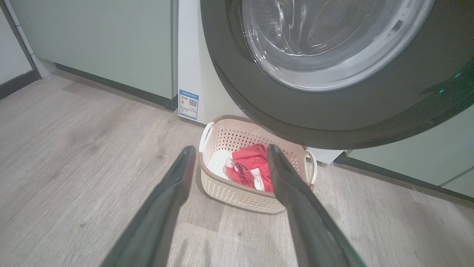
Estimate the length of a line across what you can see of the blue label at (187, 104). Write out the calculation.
Actual size ≈ 7.3 cm
Edges: (178, 104), (198, 105)
Size in the image = sqrt((198 - 178)^2 + (105 - 104)^2) = 20 px
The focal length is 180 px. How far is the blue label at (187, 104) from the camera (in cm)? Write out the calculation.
Distance = focal length * actual size / size in the image = 180 * 7.3 / 20 = 65.7 cm
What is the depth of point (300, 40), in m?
0.453
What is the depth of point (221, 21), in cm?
40.3
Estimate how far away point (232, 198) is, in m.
0.469
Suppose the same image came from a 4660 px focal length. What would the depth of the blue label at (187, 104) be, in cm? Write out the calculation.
Distance = focal length * actual size / size in the image = 4660 * 7.3 / 20 = 1700.9 cm
